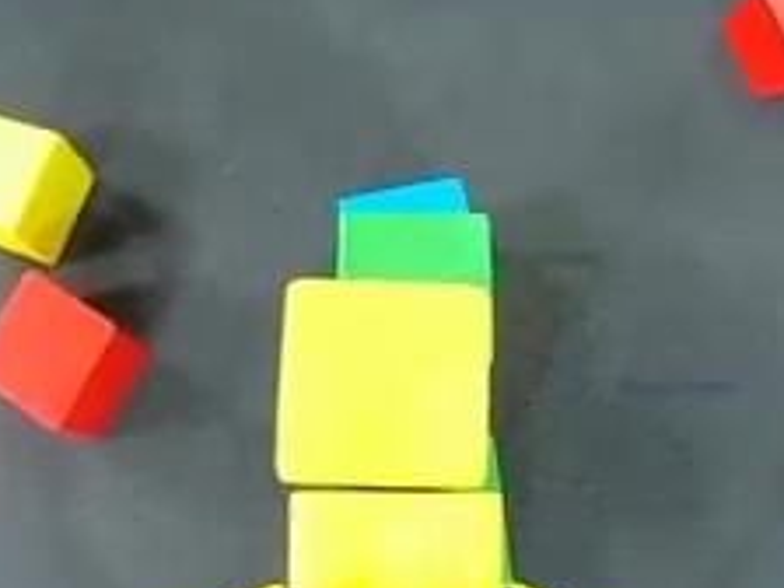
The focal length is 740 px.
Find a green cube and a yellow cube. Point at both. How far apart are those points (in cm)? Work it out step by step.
Green cube: pixel (379, 246), depth ≈ 14.2 cm
Yellow cube: pixel (15, 187), depth ≈ 17.0 cm
Offset across the image ≈ 10.0 cm
Depth offset = 17.0 − 14.2 = 2.8 cm
Total distance = √(offset across the image² + depth offset²) = √(10.0² + 2.8²) = 10.4 cm
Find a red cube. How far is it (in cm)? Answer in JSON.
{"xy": [61, 362], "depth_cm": 16.1}
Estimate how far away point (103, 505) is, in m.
0.183
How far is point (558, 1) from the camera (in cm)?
22.7
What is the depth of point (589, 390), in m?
0.199
